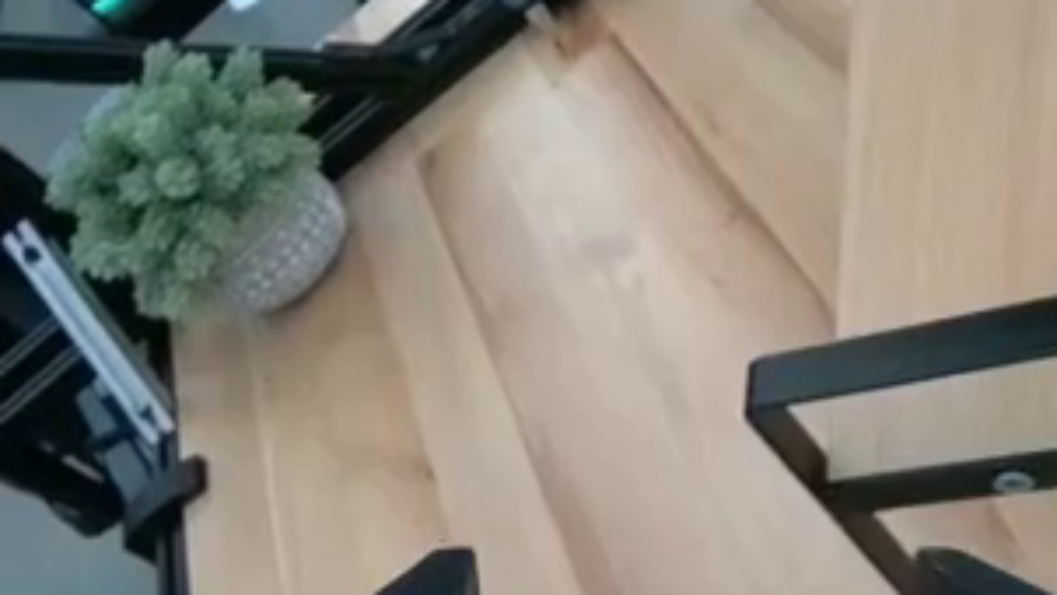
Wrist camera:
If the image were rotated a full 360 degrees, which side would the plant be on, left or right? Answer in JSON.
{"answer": "left"}
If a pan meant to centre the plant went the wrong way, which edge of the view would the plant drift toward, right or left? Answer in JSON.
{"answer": "left"}
